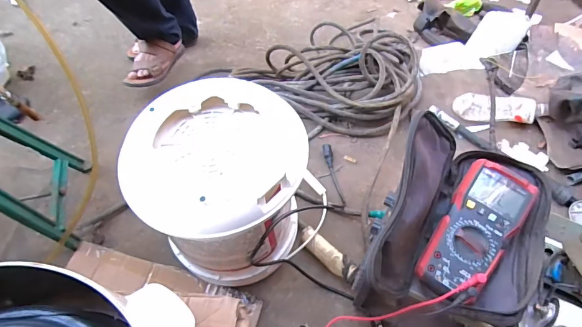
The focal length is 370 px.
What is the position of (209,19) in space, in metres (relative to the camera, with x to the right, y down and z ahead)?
(-0.317, -0.557, 1.429)

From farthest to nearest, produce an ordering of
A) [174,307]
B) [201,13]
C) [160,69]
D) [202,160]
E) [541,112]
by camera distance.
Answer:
1. [201,13]
2. [160,69]
3. [541,112]
4. [202,160]
5. [174,307]

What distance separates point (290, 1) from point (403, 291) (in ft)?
4.605

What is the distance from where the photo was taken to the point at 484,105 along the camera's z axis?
37.49 inches

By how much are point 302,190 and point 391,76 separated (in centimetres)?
40.2

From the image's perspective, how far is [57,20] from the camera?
1.328 metres

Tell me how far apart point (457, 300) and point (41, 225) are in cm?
65.2

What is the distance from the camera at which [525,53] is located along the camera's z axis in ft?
3.565

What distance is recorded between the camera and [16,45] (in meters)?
1.212

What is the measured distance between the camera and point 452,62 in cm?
120.6

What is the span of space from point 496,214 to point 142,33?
99.8 cm

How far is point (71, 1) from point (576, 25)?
1.973 metres

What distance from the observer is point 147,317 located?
422 mm

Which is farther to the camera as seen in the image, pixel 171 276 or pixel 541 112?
pixel 541 112

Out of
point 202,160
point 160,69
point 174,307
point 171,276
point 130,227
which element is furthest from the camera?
point 160,69

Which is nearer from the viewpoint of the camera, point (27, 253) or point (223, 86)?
point (223, 86)

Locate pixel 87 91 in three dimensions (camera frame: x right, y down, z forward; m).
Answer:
(-0.611, -0.217, 1.107)

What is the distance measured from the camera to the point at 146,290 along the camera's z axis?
440 mm

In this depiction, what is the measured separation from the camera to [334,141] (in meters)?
0.910

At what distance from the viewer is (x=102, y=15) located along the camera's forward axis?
1384 millimetres

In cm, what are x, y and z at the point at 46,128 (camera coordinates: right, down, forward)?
(-57.9, -8.2, 87.3)

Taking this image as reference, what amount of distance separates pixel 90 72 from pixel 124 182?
0.836 metres

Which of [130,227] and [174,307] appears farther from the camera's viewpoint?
[130,227]
